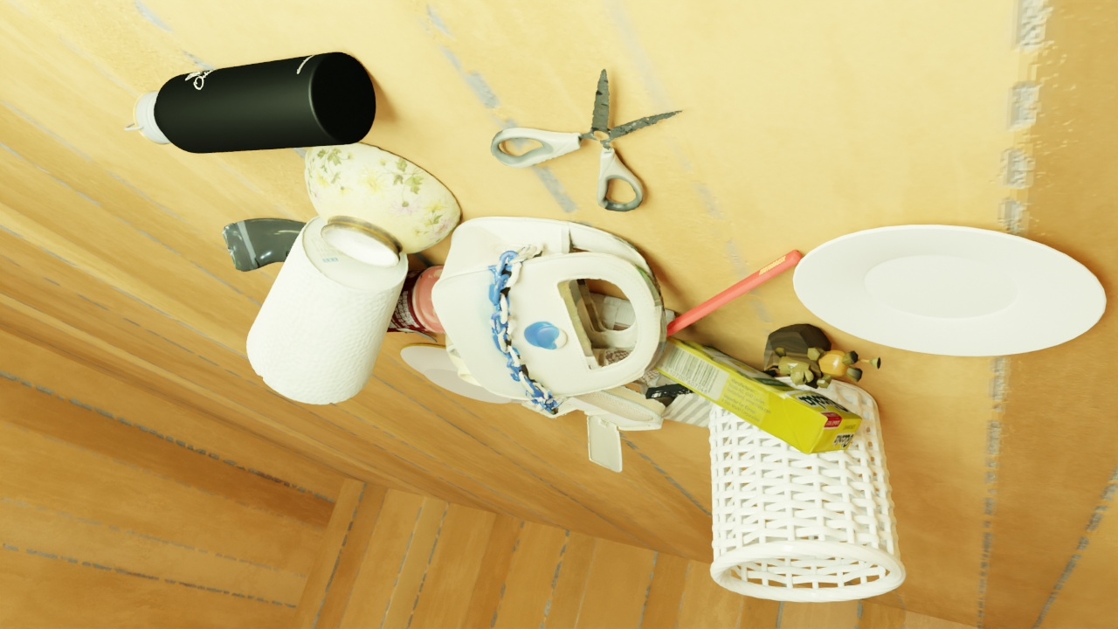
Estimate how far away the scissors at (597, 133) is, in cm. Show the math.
Opposite edges: (495, 134), (642, 200)
True size across the line of sight: about 11.2 cm
Apparent size = sqrt((642 - 495)^2 + (200 - 134)^2) = 161 px
Focal length: about 800 px
Depth = focal length * true size / apparent size = 800 * 11.2 / 161 = 55.7 cm
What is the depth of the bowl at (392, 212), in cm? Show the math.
Opposite edges: (312, 204), (459, 205)
True size across the line of sight: about 13.0 cm
Apparent size = sqrt((459 - 312)^2 + (205 - 204)^2) = 147 px
Depth = focal length * true size / apparent size = 800 * 13.0 / 147 = 70.7 cm
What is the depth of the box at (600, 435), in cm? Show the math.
Opposite edges: (521, 404), (662, 404)
True size across the line of sight: about 20.1 cm
Apparent size = 662 - 521 = 141 px
Depth = focal length * true size / apparent size = 800 * 20.1 / 141 = 114.0 cm
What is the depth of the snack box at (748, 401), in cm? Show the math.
Opposite edges: (664, 349), (851, 442)
True size across the line of sight: about 20.0 cm
Apparent size = sqrt((851 - 664)^2 + (442 - 349)^2) = 209 px
Depth = focal length * true size / apparent size = 800 * 20.0 / 209 = 76.6 cm
